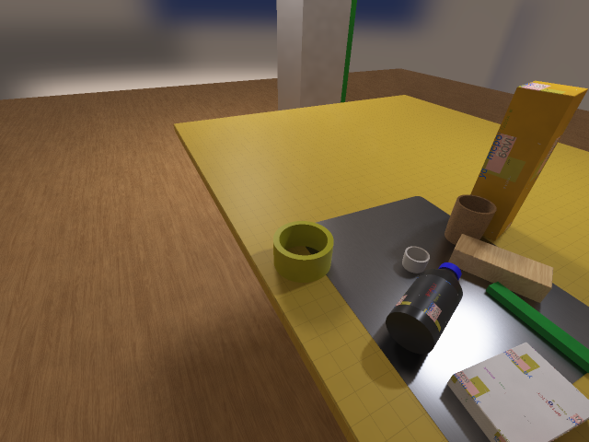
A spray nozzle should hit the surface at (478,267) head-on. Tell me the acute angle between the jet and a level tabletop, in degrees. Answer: about 0 degrees
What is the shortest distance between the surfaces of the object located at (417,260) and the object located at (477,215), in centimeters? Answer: about 8.6 centimetres
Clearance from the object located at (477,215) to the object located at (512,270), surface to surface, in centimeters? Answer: about 0.6 centimetres
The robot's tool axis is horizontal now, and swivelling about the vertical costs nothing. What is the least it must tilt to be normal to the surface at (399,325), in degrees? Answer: about 0 degrees
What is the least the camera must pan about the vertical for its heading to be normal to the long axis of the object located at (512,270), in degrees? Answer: about 38 degrees
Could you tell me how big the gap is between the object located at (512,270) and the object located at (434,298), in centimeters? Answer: about 5.1 centimetres
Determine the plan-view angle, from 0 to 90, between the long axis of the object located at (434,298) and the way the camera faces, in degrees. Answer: about 42 degrees
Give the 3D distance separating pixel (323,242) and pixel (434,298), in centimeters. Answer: about 18.7 centimetres
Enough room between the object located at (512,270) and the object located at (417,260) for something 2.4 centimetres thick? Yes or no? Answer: yes
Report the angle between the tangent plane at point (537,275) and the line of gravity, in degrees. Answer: about 89 degrees
